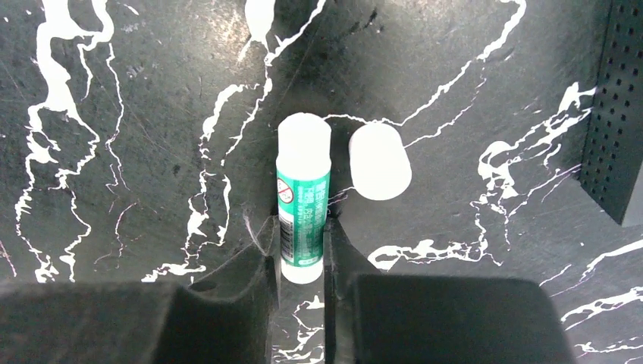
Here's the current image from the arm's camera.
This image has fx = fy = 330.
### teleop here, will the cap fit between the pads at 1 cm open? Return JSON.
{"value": false}

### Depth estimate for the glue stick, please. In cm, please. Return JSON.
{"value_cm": 11.9}

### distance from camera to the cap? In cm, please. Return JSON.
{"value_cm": 11.0}

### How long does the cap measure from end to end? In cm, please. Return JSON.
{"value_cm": 2.9}

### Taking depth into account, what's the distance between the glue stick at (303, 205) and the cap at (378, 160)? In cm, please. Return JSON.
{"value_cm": 3.2}

